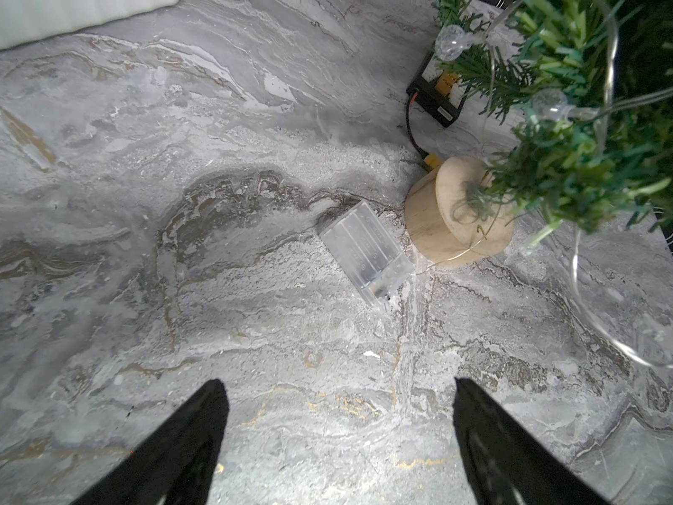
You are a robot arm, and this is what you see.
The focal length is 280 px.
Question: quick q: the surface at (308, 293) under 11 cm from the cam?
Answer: no

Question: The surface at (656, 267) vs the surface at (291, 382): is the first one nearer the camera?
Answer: no

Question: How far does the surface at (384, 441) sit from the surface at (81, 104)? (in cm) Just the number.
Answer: 33.1

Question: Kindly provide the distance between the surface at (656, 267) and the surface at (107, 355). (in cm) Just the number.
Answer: 69.9

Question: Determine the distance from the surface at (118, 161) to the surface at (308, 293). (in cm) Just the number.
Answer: 16.7

